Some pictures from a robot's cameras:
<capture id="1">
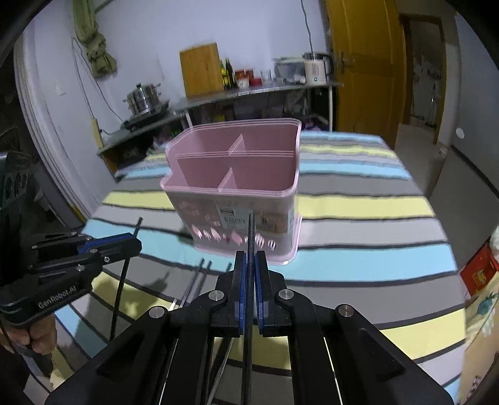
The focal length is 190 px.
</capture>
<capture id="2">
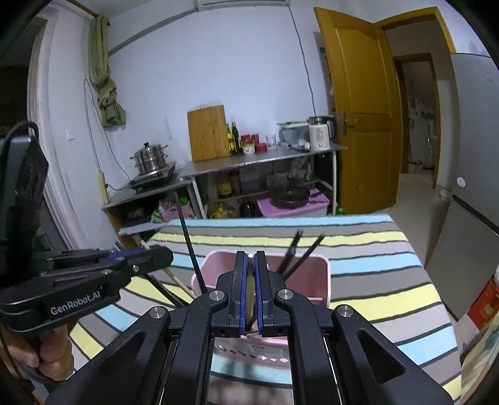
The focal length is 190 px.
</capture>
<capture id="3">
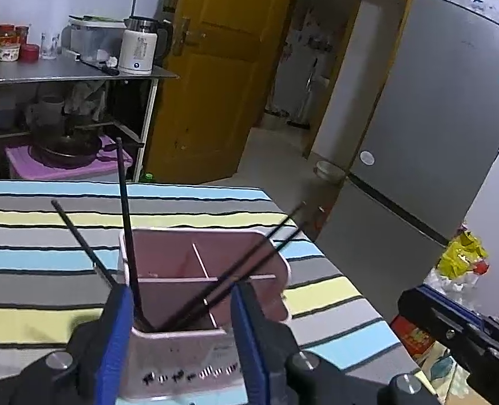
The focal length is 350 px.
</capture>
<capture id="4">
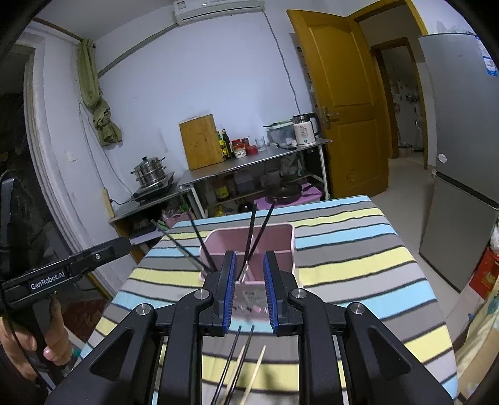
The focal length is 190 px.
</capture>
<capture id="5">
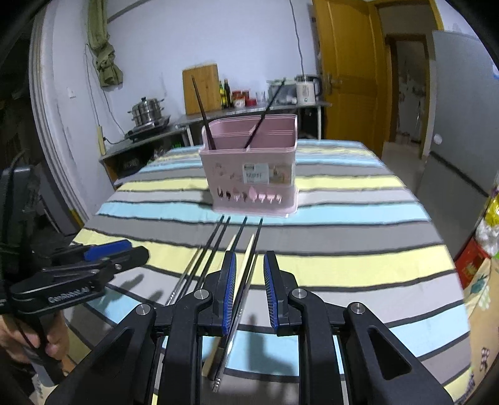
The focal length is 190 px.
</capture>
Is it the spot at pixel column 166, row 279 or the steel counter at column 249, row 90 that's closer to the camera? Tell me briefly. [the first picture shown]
Going with the spot at pixel column 166, row 279.
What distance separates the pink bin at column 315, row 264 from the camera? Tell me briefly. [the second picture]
I'd estimate 0.202 m.
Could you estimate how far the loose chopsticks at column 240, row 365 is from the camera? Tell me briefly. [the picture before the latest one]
Close to 0.222 m.
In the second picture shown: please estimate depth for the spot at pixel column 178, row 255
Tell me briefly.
Maybe 0.455 m.
